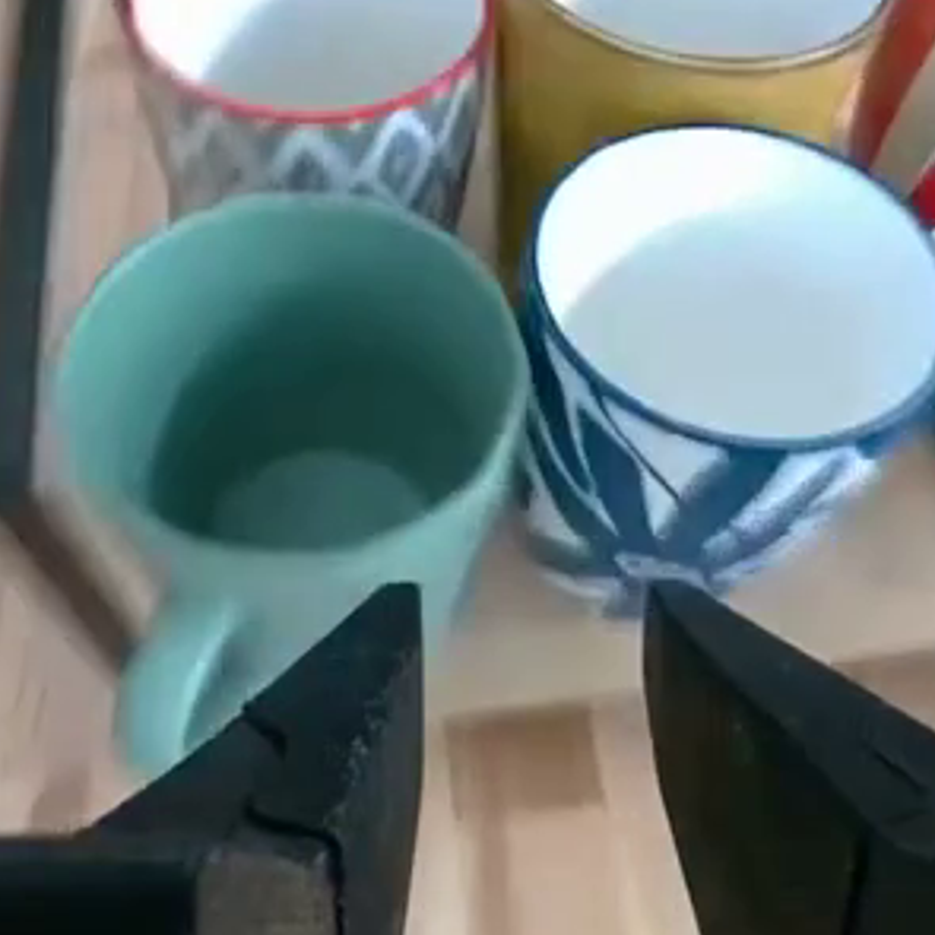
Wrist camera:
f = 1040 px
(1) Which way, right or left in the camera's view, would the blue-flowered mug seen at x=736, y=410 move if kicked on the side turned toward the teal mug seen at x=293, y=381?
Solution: right
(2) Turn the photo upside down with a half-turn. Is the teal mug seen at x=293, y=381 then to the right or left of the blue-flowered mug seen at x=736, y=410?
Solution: right
